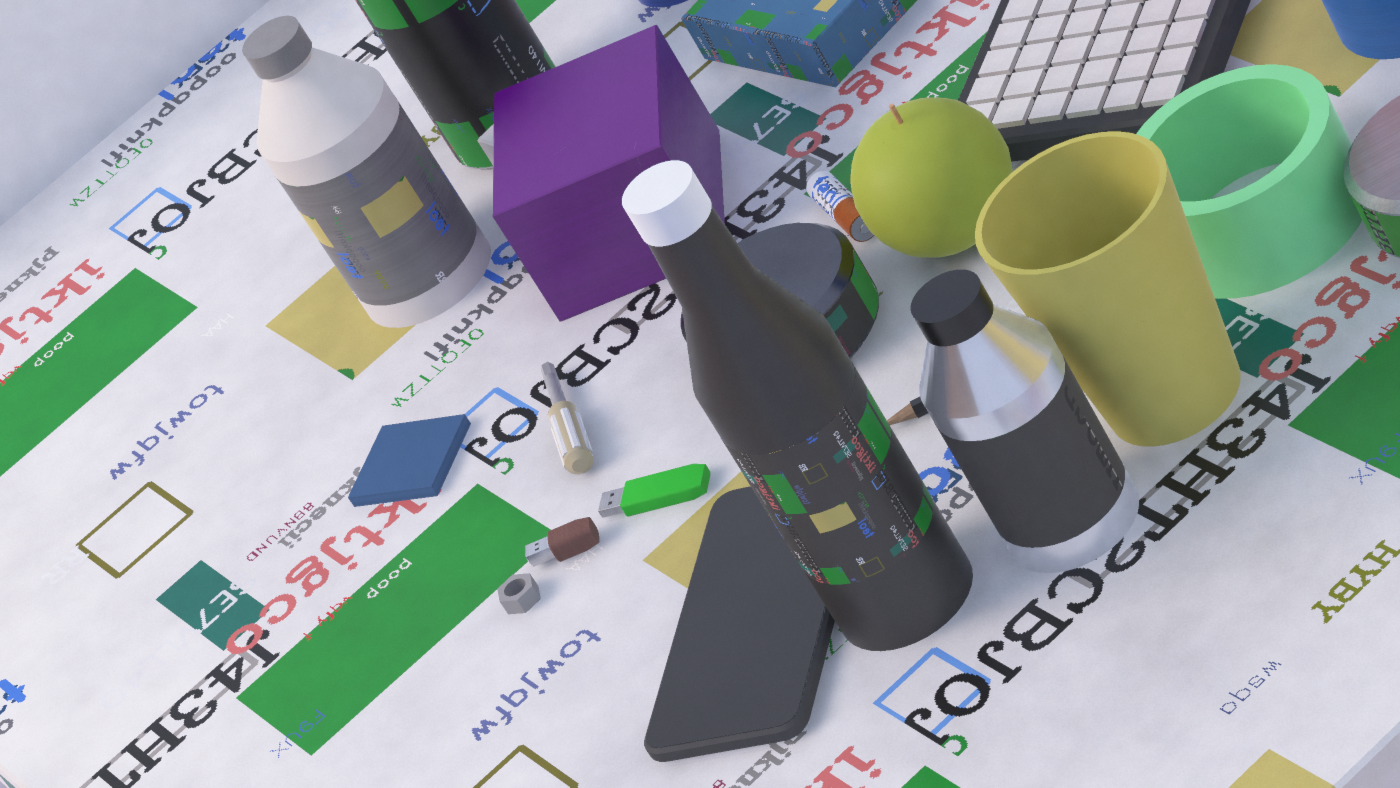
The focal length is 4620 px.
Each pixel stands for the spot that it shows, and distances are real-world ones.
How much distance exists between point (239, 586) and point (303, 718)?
117 millimetres

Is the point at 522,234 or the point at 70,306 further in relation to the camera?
the point at 70,306

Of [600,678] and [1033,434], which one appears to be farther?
[600,678]

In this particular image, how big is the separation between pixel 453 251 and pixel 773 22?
7.41 inches

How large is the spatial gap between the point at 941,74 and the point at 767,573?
33.2 centimetres

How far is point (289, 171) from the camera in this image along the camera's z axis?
2161 millimetres

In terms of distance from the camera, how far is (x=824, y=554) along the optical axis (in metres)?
1.844

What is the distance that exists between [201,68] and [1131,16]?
24.05 inches

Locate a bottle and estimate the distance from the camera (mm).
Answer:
(363, 179), 2161 mm

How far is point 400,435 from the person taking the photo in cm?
213.7

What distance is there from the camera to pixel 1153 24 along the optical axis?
2.087 meters

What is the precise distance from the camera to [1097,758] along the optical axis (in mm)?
1772

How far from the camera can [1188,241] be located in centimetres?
185.1

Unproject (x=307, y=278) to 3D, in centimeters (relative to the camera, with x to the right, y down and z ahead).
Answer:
(-19.4, -5.7, 228.7)

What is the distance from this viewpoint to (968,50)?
2168 mm

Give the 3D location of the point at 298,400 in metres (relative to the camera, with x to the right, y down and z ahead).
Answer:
(-0.192, 0.003, 2.210)

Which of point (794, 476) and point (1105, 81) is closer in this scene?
point (794, 476)

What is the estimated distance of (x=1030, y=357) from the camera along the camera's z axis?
1.813 m
